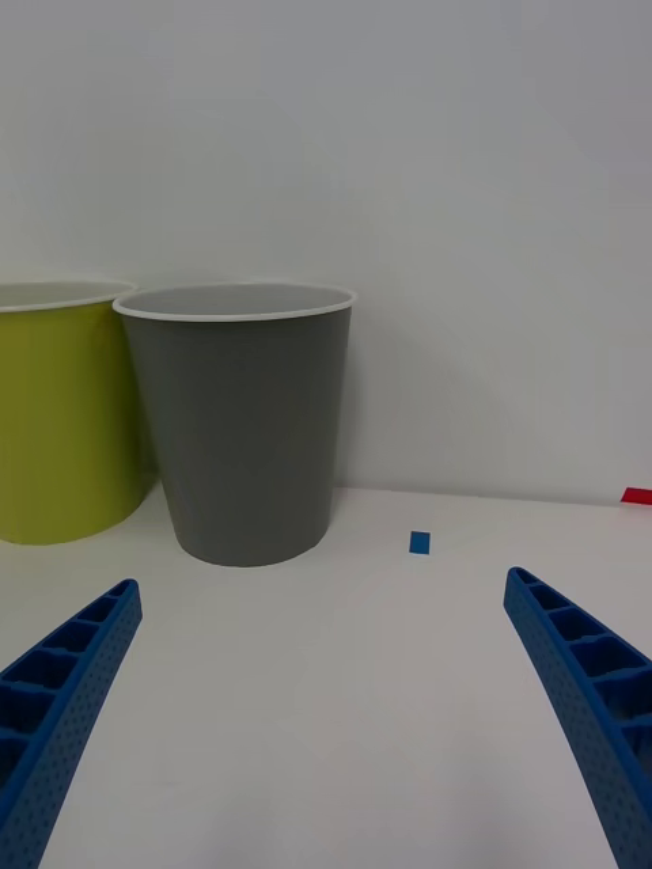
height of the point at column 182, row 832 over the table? Its height is 0.0 centimeters.
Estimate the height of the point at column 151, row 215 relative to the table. Its height is 29.6 centimeters.
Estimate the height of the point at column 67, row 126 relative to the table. It's 38.0 centimeters up.
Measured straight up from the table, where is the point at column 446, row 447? It's 5.5 centimeters up.
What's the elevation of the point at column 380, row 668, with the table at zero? It's 0.0 centimeters up.
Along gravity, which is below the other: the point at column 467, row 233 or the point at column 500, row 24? The point at column 467, row 233 is lower.
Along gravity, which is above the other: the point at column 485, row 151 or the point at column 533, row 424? It's the point at column 485, row 151.
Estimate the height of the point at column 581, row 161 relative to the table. It's 34.1 centimeters up.
